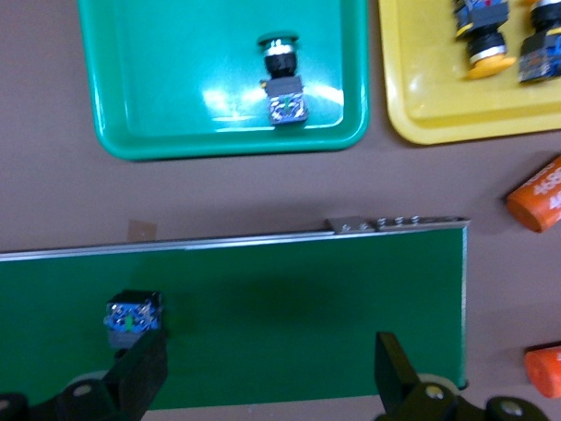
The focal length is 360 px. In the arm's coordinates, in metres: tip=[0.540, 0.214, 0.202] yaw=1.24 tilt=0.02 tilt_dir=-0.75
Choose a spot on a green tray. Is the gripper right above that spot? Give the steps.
Green tray: pixel (175, 59)
Going straight down, the gripper lands at: (284, 260)
Error right in the picture: about -0.103 m
Error up in the picture: about 0.182 m
Picture right, in the arm's axes = (cos(yaw), sin(yaw)) = (cos(1.24), sin(1.24)) = (0.325, 0.946)
Picture up, in the arm's axes = (-sin(yaw), cos(yaw)) = (-0.946, 0.325)
Move = error right * picture right + error up * picture up = -0.103 * (0.325, 0.946) + 0.182 * (-0.946, 0.325) = (-0.206, -0.038) m
Target = tip + move = (0.540, 0.214) + (-0.206, -0.038) = (0.334, 0.176) m
Length of the move = sqrt((-0.206)^2 + (-0.038)^2) = 0.209 m
Lined up (within 0.02 m)? 0.209 >= 0.02, so no
